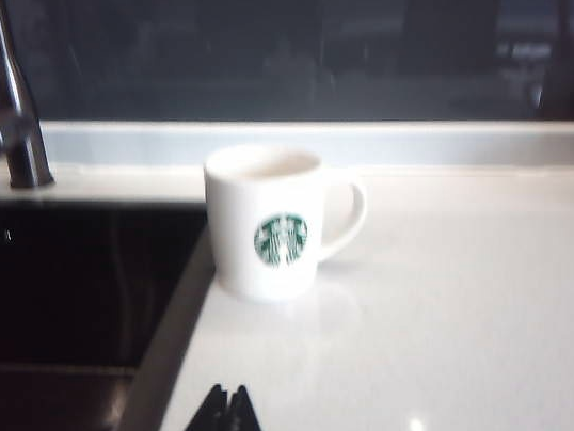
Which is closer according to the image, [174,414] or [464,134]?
[174,414]

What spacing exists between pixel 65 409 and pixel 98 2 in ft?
1.447

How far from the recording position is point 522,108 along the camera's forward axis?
588mm

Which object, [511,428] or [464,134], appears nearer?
[511,428]

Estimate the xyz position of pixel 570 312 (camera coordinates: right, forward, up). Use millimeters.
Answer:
(191, 332, -65)

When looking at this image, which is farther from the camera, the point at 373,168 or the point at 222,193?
the point at 373,168

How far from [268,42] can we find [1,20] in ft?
0.929

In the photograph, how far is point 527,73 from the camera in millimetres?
572

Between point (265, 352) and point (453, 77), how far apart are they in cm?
42.7

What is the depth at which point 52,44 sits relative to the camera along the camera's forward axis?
1.898ft

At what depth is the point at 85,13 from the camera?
563mm

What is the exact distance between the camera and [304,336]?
31.1 centimetres

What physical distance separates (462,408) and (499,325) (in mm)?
83

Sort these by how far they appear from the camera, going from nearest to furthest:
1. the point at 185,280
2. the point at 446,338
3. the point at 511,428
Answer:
1. the point at 511,428
2. the point at 446,338
3. the point at 185,280

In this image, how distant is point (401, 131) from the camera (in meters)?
0.589

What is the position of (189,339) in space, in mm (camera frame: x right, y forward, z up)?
(-62, 306, -79)

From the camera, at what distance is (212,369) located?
0.928ft

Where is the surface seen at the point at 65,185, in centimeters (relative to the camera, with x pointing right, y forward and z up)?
(-26.0, 56.7, 3.6)

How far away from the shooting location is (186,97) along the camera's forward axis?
0.598 meters

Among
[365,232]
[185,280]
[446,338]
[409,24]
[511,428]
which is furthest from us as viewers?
[409,24]

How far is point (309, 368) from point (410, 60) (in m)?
0.414

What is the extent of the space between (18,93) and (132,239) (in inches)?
8.25

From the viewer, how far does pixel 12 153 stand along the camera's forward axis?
54.2cm
